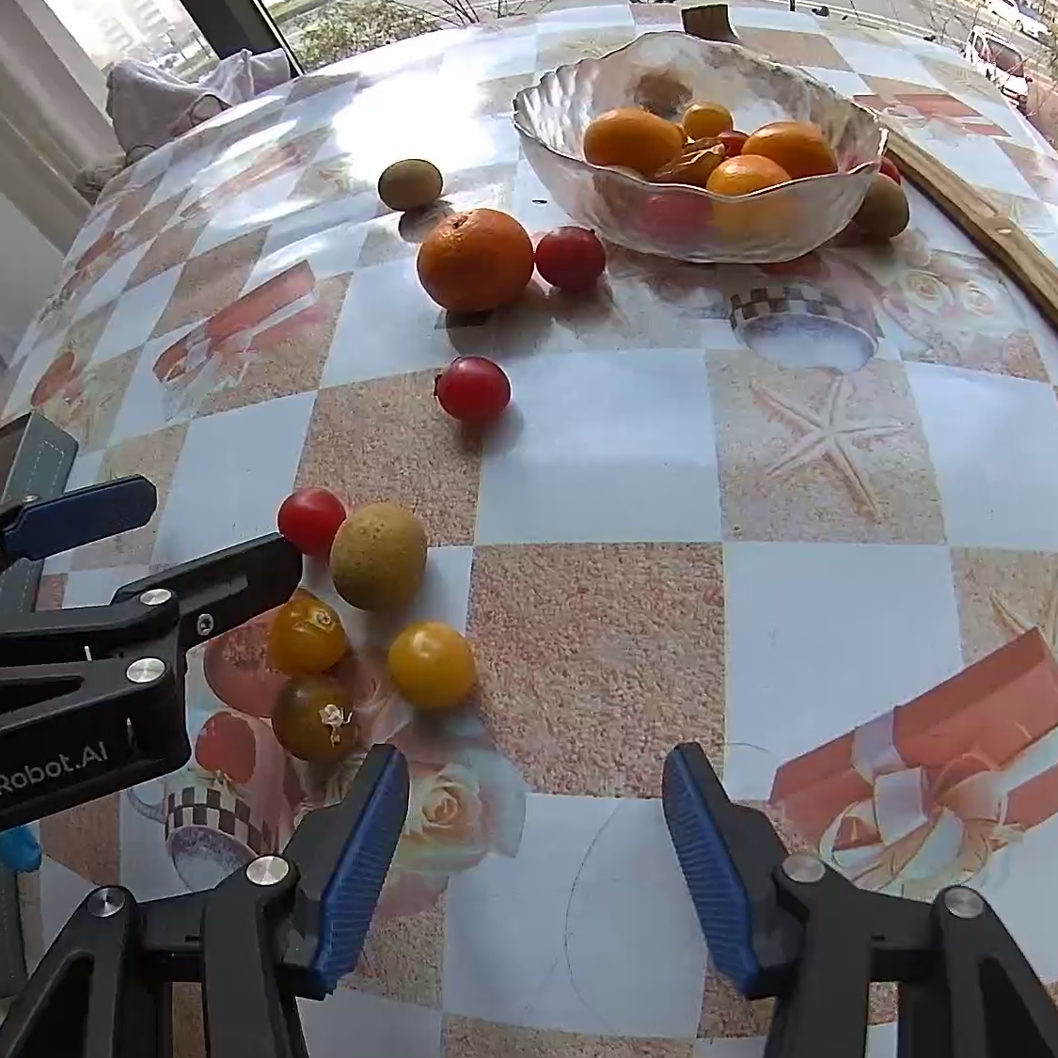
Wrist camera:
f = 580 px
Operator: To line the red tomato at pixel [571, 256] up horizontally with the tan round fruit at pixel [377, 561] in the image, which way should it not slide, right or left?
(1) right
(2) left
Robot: 1
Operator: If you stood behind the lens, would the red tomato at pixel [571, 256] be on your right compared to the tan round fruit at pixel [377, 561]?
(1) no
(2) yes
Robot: 2
